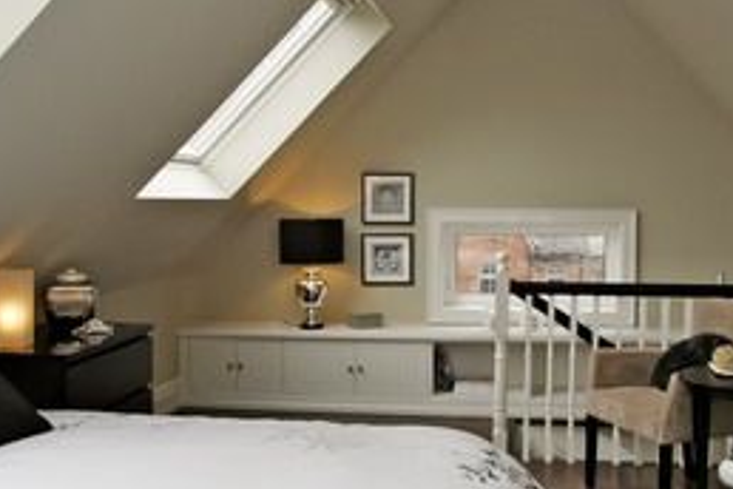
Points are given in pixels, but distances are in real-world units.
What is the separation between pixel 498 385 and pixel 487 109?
209cm

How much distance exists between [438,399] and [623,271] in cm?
136

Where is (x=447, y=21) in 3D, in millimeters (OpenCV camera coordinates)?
(492, -1324, 6729)

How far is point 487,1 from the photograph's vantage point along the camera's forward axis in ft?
21.9

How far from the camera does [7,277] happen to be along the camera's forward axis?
397 centimetres

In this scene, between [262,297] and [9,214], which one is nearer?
[9,214]

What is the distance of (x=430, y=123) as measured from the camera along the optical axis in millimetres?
6773

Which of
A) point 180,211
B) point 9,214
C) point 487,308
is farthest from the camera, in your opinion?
point 487,308

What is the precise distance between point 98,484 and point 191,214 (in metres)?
3.55

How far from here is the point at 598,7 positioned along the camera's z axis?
21.6 ft

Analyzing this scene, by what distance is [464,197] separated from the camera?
676cm

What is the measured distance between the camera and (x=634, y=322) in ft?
20.9

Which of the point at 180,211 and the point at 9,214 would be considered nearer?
the point at 9,214

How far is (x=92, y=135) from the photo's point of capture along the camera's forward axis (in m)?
3.79

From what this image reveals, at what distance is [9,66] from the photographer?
2956mm

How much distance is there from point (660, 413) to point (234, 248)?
338 cm

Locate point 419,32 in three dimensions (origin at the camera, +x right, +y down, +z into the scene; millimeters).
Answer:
(314, -1220, 6545)

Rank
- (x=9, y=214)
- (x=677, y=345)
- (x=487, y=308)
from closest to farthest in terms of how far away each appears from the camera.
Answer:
(x=9, y=214) < (x=677, y=345) < (x=487, y=308)

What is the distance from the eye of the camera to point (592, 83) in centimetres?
663

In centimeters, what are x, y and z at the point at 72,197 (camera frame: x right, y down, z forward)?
(-106, -16, 415)

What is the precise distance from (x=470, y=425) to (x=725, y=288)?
1793mm

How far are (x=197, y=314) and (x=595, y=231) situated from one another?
2.49 m

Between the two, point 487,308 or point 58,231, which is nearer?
point 58,231
